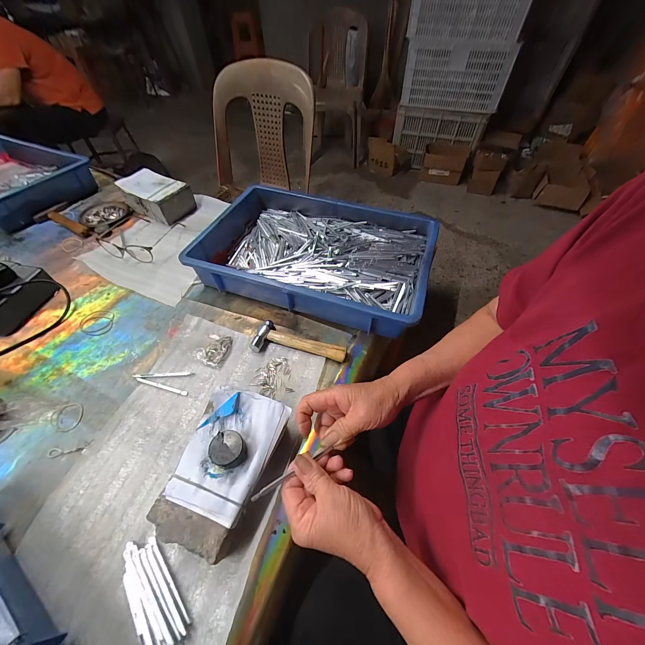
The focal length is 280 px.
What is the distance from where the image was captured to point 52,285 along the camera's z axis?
49.6 cm

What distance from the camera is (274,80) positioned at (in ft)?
2.498

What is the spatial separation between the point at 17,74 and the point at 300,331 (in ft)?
5.938

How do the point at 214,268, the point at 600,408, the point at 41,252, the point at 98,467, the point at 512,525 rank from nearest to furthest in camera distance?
the point at 600,408 → the point at 512,525 → the point at 98,467 → the point at 214,268 → the point at 41,252

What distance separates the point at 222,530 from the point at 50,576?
185mm

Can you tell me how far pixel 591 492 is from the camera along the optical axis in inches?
5.99

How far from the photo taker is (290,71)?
71.9cm

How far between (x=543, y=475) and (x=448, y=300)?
114.0cm

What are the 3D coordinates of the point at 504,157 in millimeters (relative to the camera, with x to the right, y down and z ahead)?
(936, -847, 1418)

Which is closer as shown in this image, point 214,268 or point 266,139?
point 214,268

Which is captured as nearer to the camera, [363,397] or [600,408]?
[600,408]

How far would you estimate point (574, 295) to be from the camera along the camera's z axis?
0.191 meters

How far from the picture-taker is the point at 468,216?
147.0 cm

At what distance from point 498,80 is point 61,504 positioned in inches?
76.57

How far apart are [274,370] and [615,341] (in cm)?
38.0

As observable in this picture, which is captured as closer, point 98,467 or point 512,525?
point 512,525

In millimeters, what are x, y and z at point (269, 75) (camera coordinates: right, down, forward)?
(-144, -676, 755)

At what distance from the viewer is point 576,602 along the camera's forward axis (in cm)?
14.3

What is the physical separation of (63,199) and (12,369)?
0.478 metres

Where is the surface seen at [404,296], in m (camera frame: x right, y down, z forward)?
(0.143, -0.045, 0.481)

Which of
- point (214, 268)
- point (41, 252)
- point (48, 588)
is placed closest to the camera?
point (48, 588)

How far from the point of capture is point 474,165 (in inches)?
57.55

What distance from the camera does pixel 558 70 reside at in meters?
1.293
